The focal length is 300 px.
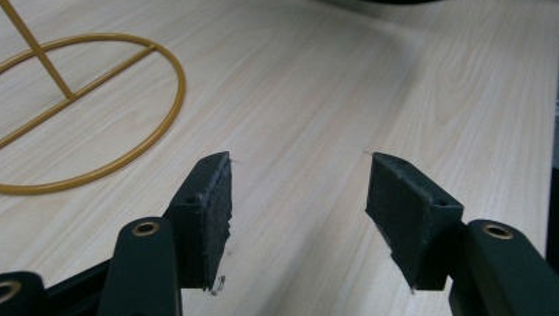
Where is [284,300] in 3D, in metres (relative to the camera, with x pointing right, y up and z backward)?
(0.003, -0.069, -0.144)

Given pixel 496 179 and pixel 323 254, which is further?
pixel 496 179

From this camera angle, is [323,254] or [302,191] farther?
[302,191]

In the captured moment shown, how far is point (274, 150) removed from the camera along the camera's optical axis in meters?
0.196

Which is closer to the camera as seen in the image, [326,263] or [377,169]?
[377,169]

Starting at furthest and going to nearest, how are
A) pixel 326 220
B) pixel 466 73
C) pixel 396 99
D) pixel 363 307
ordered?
pixel 466 73 > pixel 396 99 > pixel 326 220 > pixel 363 307

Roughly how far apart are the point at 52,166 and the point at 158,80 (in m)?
0.096

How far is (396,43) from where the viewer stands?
0.881ft

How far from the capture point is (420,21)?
29.1cm

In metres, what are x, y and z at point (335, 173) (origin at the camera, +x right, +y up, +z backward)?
(0.035, -0.010, -0.186)

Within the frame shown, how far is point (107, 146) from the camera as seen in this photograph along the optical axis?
19.6cm

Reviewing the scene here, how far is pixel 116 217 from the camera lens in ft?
0.547

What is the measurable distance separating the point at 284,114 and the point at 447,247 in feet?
0.509

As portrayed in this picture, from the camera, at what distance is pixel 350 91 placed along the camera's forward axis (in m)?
0.230

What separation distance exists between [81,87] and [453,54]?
311 millimetres

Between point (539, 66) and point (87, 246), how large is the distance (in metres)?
0.359

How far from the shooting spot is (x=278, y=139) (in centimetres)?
20.1

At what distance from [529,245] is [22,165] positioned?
249 mm

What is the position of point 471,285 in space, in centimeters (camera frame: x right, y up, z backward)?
(4.3, -2.8, -6.6)

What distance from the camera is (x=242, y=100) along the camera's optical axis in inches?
8.75

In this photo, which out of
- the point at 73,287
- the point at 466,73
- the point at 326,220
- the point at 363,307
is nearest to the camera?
the point at 73,287

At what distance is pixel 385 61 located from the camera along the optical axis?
0.829ft

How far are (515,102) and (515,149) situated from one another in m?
0.049
